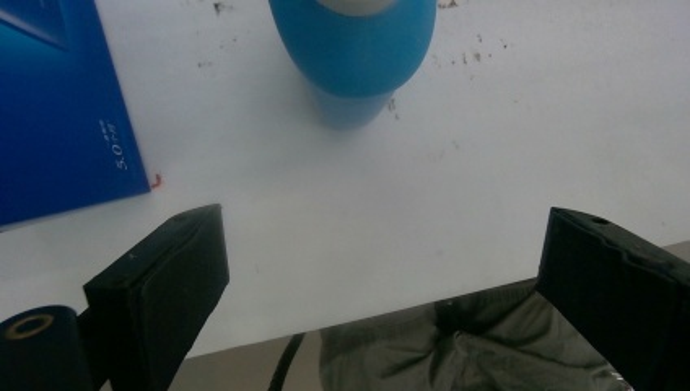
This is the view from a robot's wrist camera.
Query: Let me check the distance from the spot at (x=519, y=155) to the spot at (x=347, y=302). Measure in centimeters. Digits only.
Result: 18.2
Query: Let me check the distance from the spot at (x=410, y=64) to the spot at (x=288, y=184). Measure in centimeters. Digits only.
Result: 17.6
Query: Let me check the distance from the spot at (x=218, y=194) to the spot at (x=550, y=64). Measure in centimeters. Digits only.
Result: 27.6
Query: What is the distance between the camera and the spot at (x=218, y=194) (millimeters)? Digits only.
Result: 272
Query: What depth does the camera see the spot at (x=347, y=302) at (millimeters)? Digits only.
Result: 289
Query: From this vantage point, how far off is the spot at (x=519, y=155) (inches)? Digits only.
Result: 11.1
